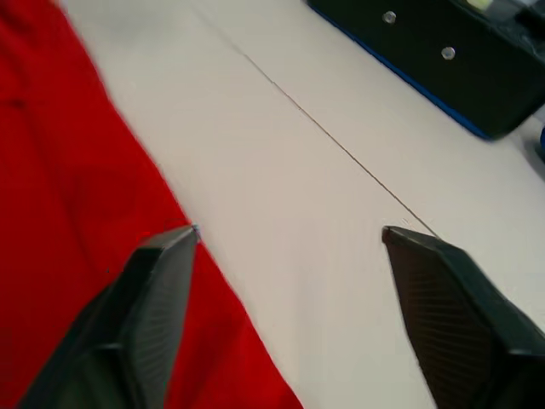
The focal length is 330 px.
[request] 20 centimetres — is the spot at pixel (313,139) closer than that to the camera? True or false?
[reply] false
[request] How far does the spot at pixel (117,181) sit from the spot at pixel (422,265)? Answer in centimetres.
[reply] 19.9 centimetres
[request] depth from camera for the spot at pixel (135,191)
Answer in centimetres.
[reply] 21.9 centimetres
[request] camera to the spot at pixel (529,146) distance pls
Answer in centimetres.
[reply] 42.3 centimetres
[request] Need depth of the spot at pixel (117,181) from the camera. Answer in centimetres.
[reply] 21.9 centimetres
[request] How far off is the spot at pixel (530,136) from whoever took this picture? Answer in centimetres.
[reply] 44.1 centimetres
[request] Which one's nearer, the spot at pixel (422,265) or the spot at pixel (512,30)?
[reply] the spot at pixel (422,265)
